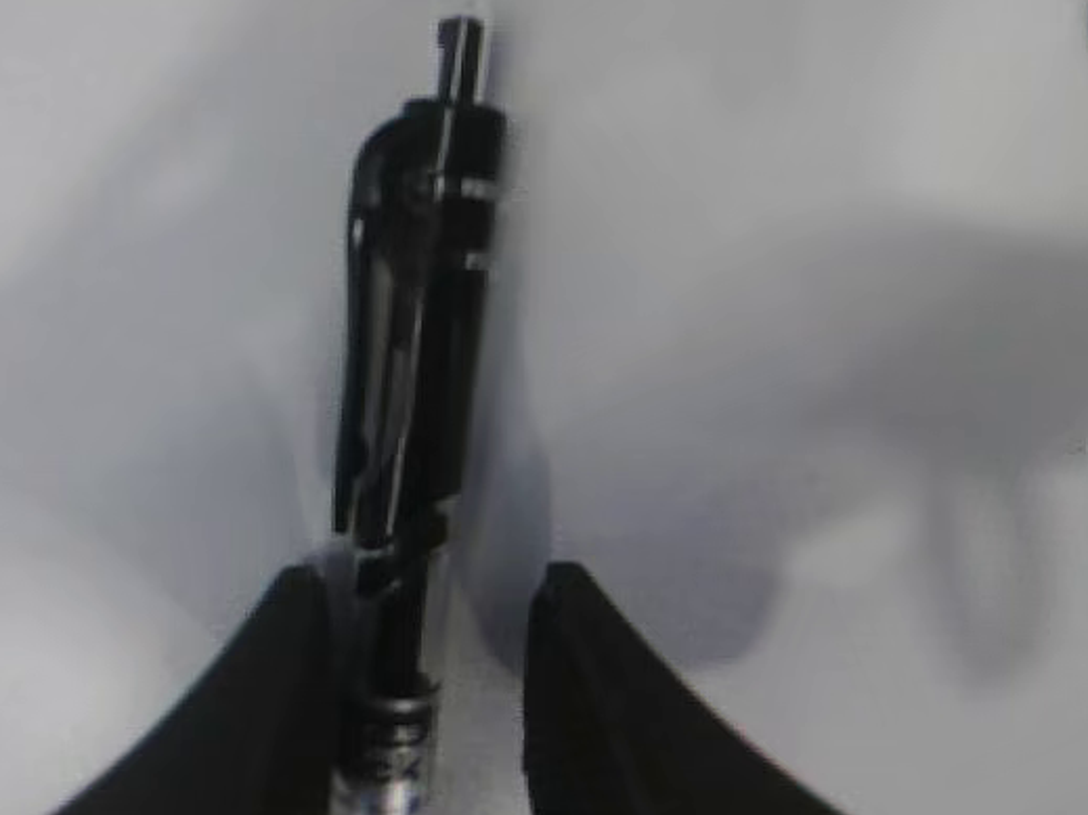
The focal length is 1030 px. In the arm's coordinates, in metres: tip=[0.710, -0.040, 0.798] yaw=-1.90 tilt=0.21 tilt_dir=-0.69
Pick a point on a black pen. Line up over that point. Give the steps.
Black pen: at (418, 422)
Going straight down, the gripper lands at: (421, 596)
Gap right in the image ≈ -0.001 m
Gap up in the image ≈ 0.023 m
Image right, in the arm's axes = (cos(yaw), sin(yaw)) = (cos(-1.90), sin(-1.90)) = (-0.323, -0.946)
Image up, in the arm's axes = (-sin(yaw), cos(yaw)) = (0.946, -0.323)
Move = gap right × image right + gap up × image up = -0.001 × (-0.323, -0.946) + 0.023 × (0.946, -0.323) = (0.022, -0.006) m
Target = tip + move = (0.710, -0.040) + (0.022, -0.006) = (0.732, -0.046) m
Distance to move = √(0.022² + (-0.006)²) = 0.023 m
Lined up already (within 0.02 m)? 0.023 ≥ 0.02, so no
